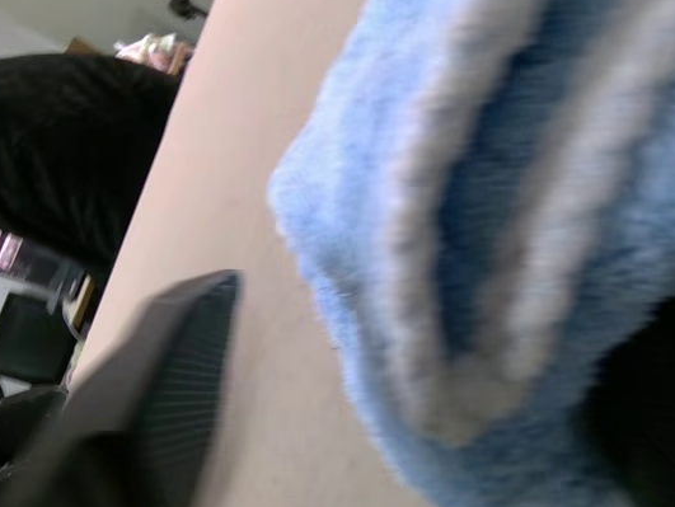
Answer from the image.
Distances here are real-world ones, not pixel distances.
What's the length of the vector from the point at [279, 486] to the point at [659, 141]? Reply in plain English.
The distance from the point at [279, 486] to the point at [659, 141] is 151 mm.
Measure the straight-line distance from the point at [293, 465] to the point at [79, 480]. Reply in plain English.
The distance of the point at [293, 465] from the point at [79, 480] is about 112 mm.
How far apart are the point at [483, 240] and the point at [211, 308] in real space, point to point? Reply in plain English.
A straight line from the point at [483, 240] to the point at [211, 308] would be 45 mm long.
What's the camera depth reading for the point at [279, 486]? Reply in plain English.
Seen from the camera, the point at [279, 486] lies at a depth of 163 mm.
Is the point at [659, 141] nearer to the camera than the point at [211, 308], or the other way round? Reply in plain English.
The nearer to the camera, of the point at [211, 308] and the point at [659, 141], is the point at [659, 141].
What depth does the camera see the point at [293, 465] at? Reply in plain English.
The image puts the point at [293, 465] at a depth of 160 mm.
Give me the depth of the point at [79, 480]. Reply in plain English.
The distance between the lens and the point at [79, 480] is 58 mm.
